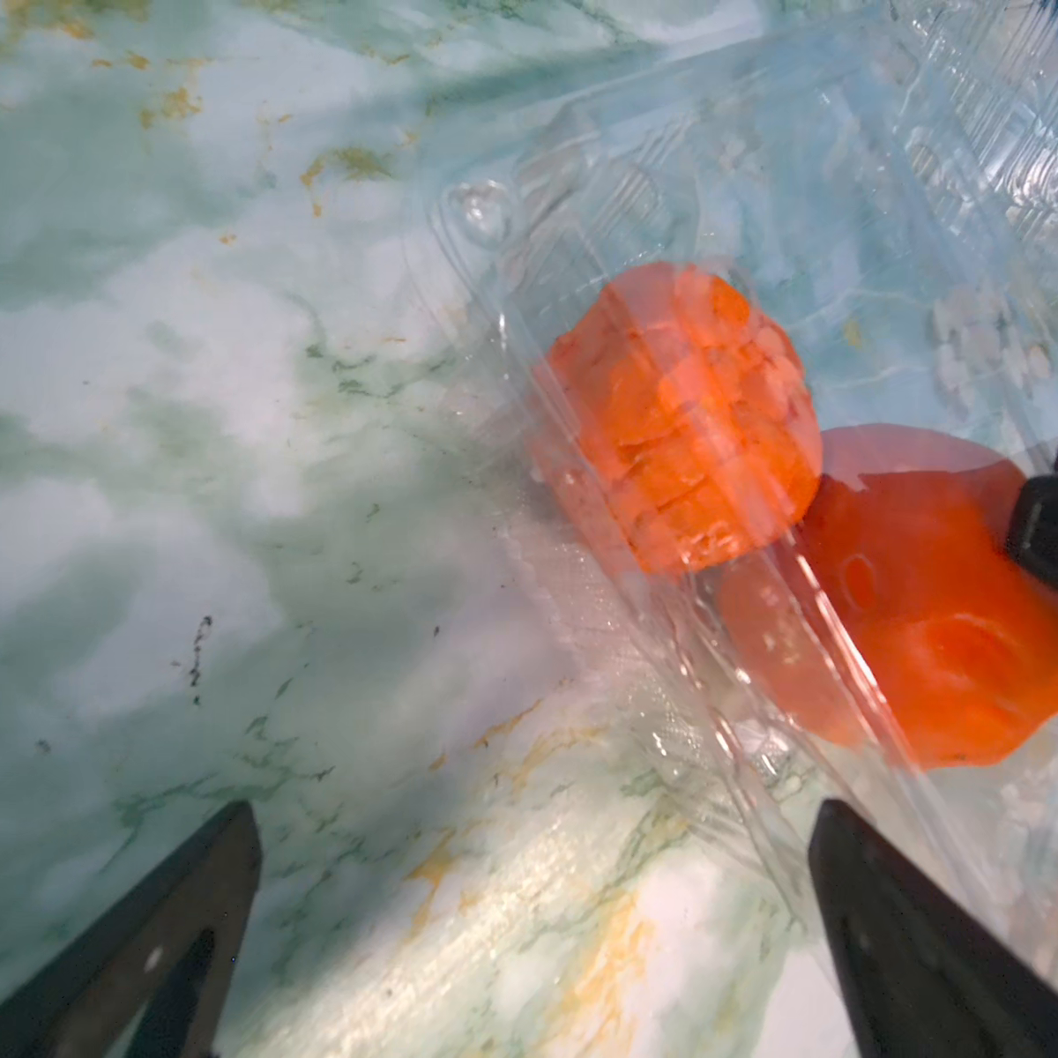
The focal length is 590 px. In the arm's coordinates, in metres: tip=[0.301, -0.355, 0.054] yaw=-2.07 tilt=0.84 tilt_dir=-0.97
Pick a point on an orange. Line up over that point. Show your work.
Orange: at (686, 482)
Where the gripper would land: (441, 786)
Error right in the picture ≈ 0.033 m
Error up in the picture ≈ 0.057 m
Picture right, in the arm's axes = (cos(yaw), sin(yaw)) = (cos(-2.07), sin(-2.07)) = (-0.479, -0.878)
Picture up, in the arm's axes = (-sin(yaw), cos(yaw)) = (0.878, -0.479)
Move = error right · picture right + error up · picture up = 0.033 · (-0.479, -0.878) + 0.057 · (0.878, -0.479) = (0.034, -0.056) m
Target = tip + move = (0.301, -0.355) + (0.034, -0.056) = (0.335, -0.411) m
Distance to move = √(0.034² + (-0.056)²) = 0.066 m
Lined up before moving (within 0.02 m)? 0.066 ≥ 0.02, so no
